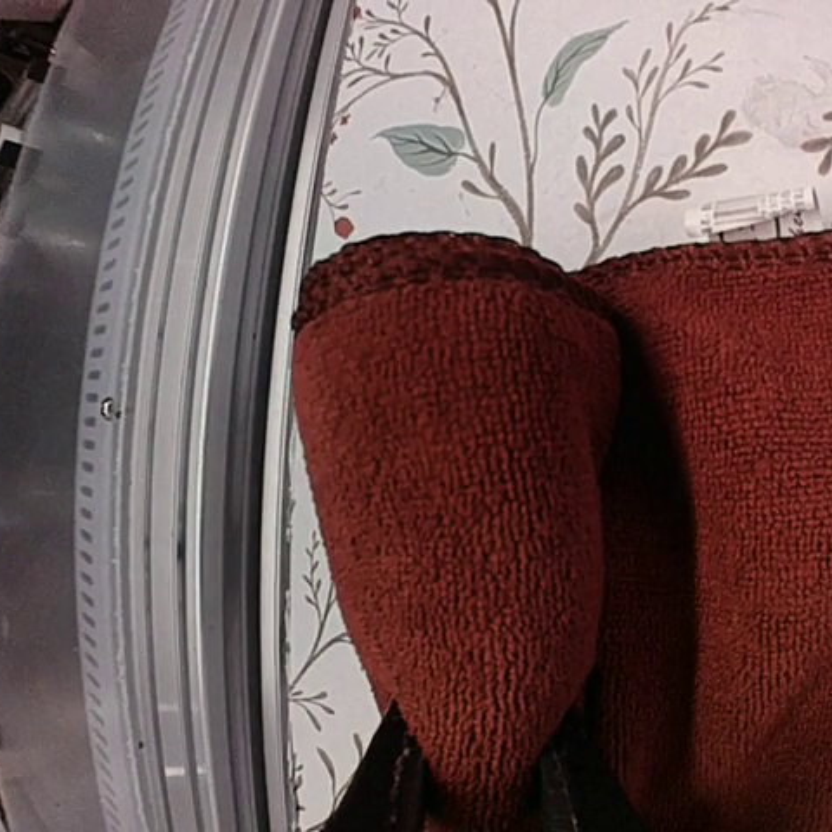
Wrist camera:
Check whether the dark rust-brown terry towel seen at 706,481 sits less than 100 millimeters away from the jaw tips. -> Yep.
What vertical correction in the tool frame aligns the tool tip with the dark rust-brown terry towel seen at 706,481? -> Up 37 millimeters.
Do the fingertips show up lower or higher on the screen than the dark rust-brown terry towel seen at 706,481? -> Lower.
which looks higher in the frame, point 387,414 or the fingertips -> Point 387,414.
